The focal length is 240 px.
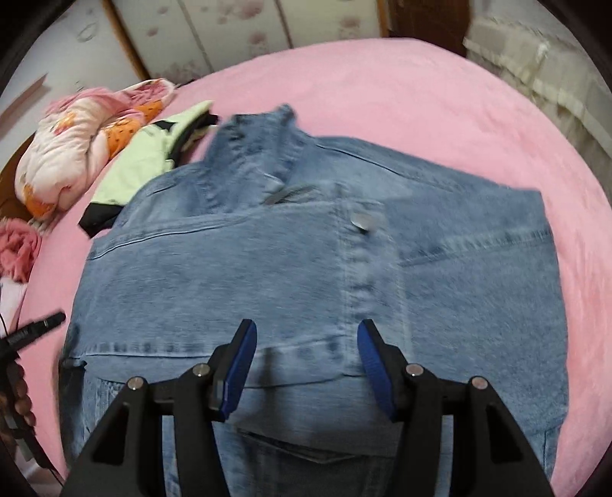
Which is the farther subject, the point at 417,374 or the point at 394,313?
the point at 394,313

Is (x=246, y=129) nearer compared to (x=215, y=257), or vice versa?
(x=215, y=257)

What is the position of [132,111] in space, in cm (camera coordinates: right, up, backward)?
(-71.8, 65.3, -60.9)

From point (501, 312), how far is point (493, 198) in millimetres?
105

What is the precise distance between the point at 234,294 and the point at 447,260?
15.7 cm

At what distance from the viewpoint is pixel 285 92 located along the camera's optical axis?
1.279ft

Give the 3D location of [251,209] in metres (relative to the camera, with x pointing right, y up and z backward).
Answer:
(-0.049, 0.053, -0.205)

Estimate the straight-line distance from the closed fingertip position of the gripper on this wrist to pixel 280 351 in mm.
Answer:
28

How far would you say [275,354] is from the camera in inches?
5.65

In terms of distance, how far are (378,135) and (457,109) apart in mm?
176

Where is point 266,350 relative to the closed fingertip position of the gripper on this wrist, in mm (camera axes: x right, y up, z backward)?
(-27, -16, -16)

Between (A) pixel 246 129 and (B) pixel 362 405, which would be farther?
(A) pixel 246 129

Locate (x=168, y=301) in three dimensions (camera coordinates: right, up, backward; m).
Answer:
(-0.117, -0.028, -0.176)

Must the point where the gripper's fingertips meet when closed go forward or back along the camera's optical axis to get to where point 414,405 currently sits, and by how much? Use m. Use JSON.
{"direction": "back", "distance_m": 0.070}

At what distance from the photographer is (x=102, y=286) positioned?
20.1cm

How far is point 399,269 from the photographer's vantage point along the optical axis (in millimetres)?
153

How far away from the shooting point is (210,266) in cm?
18.4

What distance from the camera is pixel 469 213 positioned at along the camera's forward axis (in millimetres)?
156

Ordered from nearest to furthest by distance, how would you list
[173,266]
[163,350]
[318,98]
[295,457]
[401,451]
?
1. [401,451]
2. [295,457]
3. [163,350]
4. [173,266]
5. [318,98]

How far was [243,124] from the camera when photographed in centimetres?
25.8

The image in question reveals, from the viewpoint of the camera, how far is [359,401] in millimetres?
121

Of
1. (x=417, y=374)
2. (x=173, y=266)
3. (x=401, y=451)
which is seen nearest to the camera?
(x=401, y=451)

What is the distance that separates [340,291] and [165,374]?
147 mm

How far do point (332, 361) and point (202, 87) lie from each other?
114.9 centimetres

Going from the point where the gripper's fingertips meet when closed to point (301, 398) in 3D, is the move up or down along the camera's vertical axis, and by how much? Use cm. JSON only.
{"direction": "down", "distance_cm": 4.2}

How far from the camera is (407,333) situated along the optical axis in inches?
5.22

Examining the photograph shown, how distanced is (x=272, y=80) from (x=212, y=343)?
2.116 feet
